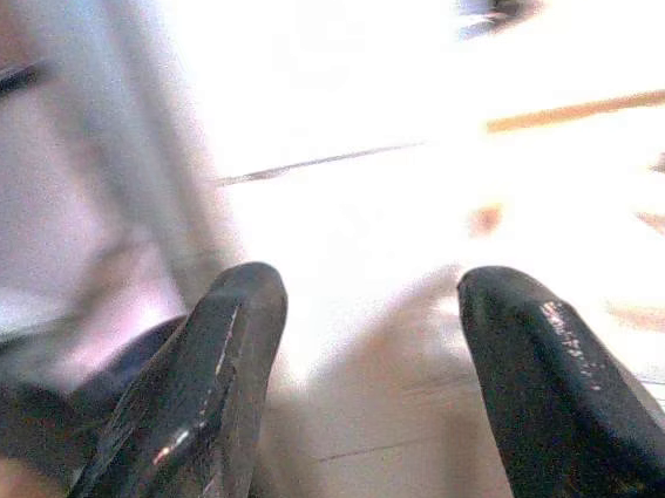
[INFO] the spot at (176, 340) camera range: 7.1 cm
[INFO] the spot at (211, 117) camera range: 24.4 cm
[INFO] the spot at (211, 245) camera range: 27.7 cm
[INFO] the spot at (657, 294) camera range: 23.9 cm
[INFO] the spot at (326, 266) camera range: 32.1 cm
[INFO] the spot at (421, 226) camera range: 31.4 cm
